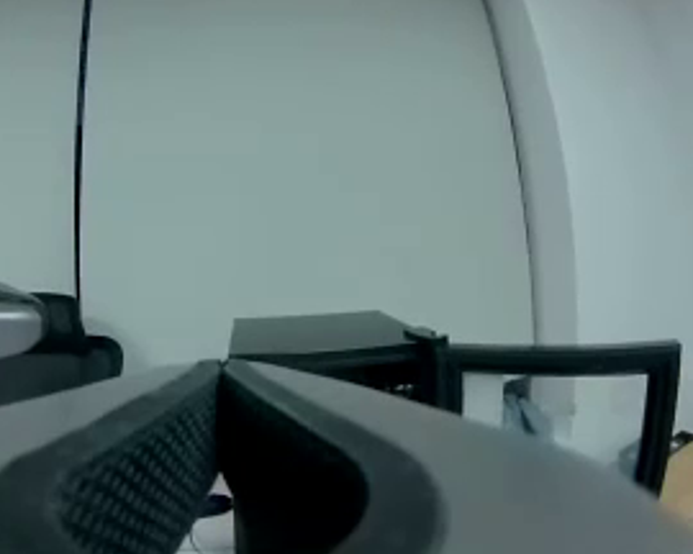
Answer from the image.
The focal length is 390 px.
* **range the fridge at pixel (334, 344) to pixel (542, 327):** 123.4 cm
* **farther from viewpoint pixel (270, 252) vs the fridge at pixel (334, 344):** pixel (270, 252)
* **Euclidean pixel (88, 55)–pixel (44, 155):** 41.8 cm
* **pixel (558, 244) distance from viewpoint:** 155.8 cm
